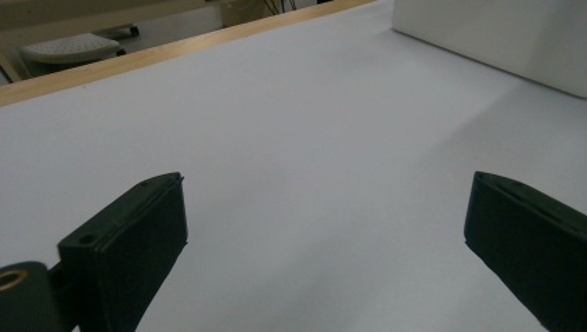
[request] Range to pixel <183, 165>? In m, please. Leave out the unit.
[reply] 0.237
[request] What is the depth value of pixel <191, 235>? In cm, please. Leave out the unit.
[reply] 19.2
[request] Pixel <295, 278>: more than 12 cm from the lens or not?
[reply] yes
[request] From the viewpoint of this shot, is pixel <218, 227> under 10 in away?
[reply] yes
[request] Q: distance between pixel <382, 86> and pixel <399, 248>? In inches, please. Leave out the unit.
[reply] 7.9
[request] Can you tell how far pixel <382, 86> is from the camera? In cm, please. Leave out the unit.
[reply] 33.0
